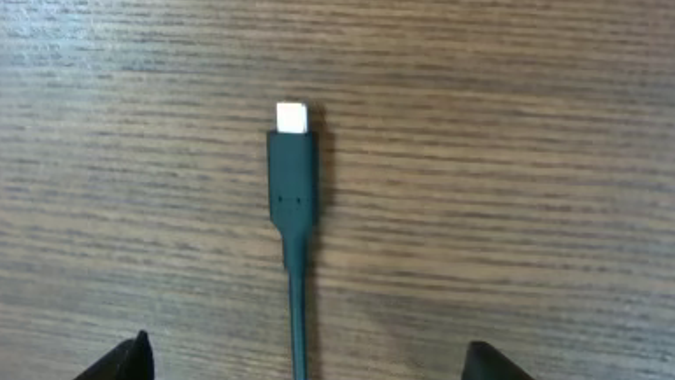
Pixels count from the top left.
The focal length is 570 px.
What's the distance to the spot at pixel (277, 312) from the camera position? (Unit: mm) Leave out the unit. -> 150
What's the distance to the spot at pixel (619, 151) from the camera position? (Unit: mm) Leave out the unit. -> 130
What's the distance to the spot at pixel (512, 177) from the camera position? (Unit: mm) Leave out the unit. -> 134
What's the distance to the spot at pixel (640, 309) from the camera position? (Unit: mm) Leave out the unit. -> 138
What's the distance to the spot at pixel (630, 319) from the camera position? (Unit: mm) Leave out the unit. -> 139
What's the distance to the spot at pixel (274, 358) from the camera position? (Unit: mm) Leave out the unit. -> 153
